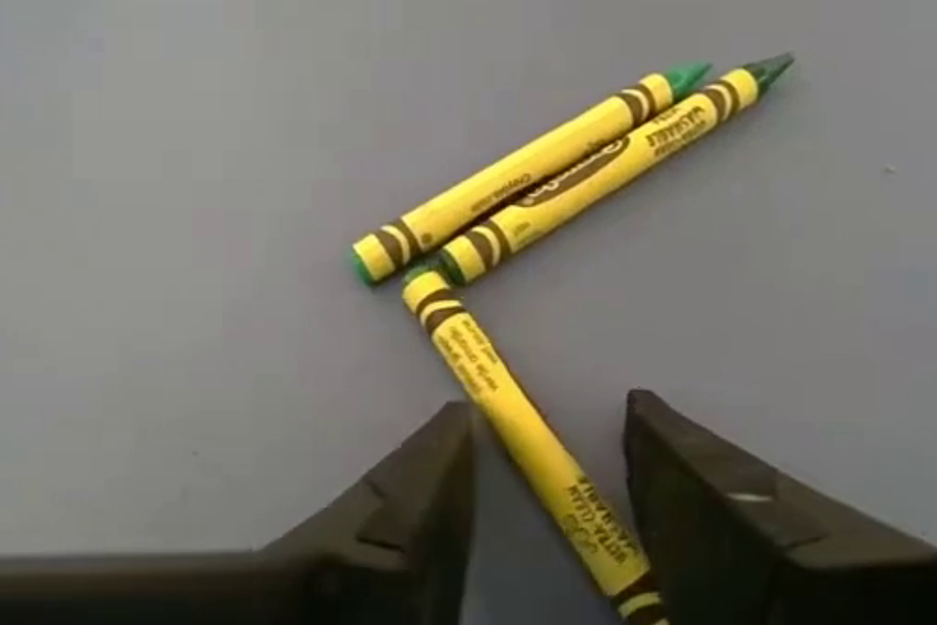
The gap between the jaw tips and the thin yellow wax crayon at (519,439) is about 0.7cm.
